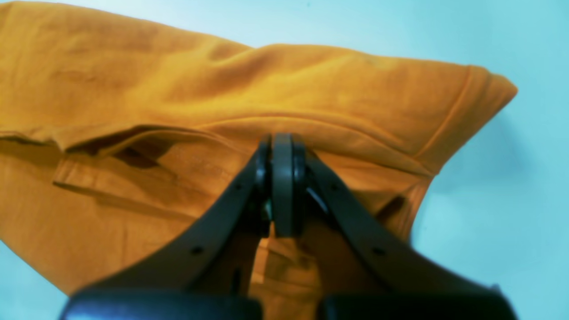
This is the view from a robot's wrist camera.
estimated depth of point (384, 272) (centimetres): 5
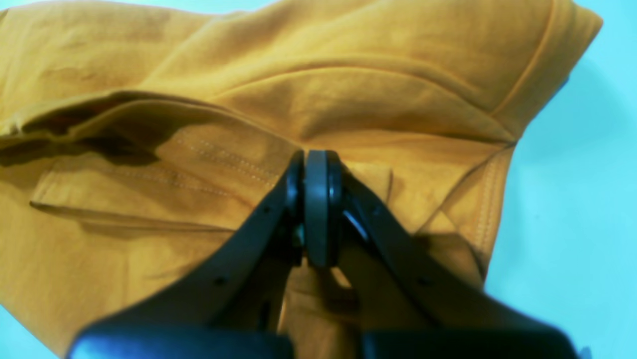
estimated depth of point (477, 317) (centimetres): 5
